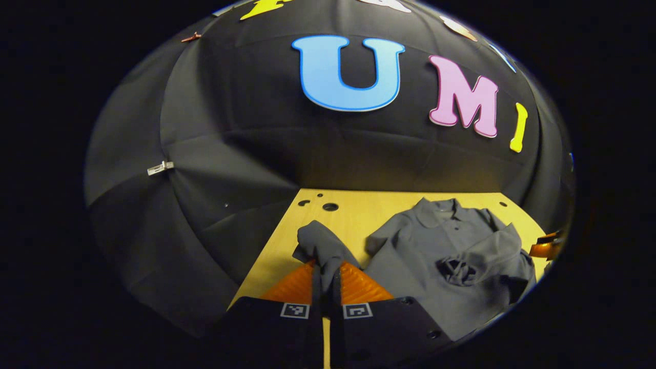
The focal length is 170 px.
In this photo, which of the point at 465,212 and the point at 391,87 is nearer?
the point at 391,87

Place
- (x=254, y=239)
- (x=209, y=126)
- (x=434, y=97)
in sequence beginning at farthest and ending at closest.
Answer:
(x=254, y=239) → (x=209, y=126) → (x=434, y=97)

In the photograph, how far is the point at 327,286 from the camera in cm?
9.4

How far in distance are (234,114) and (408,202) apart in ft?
2.28

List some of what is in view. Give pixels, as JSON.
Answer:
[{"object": "shirt", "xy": [410, 256]}]

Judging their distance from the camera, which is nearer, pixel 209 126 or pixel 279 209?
pixel 209 126

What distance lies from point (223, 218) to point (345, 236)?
427 mm

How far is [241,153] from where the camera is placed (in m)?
0.50

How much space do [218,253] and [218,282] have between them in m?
0.13

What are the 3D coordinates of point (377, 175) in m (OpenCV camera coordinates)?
(0.185, -0.059, 0.572)

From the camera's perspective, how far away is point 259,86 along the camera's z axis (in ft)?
1.21

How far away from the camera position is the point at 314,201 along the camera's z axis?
57.2 cm

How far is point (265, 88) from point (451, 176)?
0.75 metres

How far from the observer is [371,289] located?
82mm

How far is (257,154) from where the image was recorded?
513 mm

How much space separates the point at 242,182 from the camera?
0.53 meters

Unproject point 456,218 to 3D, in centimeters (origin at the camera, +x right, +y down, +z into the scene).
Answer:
(44.8, 11.1, 43.1)

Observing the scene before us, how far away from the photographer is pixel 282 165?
1.817 feet
